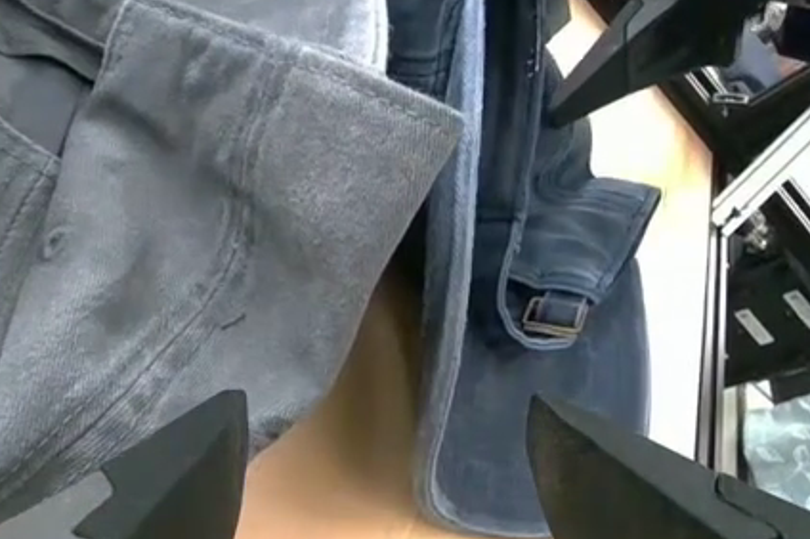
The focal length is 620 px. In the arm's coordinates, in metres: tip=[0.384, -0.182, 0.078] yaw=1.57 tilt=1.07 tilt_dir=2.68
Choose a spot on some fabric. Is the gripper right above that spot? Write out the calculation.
Fabric: at (4, 295)
Where the gripper would land: (214, 504)
Offset right in the image: about -0.060 m
Offset up in the image: about 0.033 m
Image right, in the arm's axes = (cos(yaw), sin(yaw)) = (cos(1.57), sin(1.57)) = (0.001, 1.000)
Image up, in the arm's axes = (-sin(yaw), cos(yaw)) = (-1.000, 0.001)
Move = offset right * image right + offset up * image up = -0.060 * (0.001, 1.000) + 0.033 * (-1.000, 0.001) = (-0.033, -0.060) m
New position = tip + move = (0.384, -0.182) + (-0.033, -0.060) = (0.351, -0.242) m
Length of the move = sqrt((-0.033)^2 + (-0.060)^2) = 0.068 m
Lined up (within 0.02 m)? 0.068 >= 0.02, so no
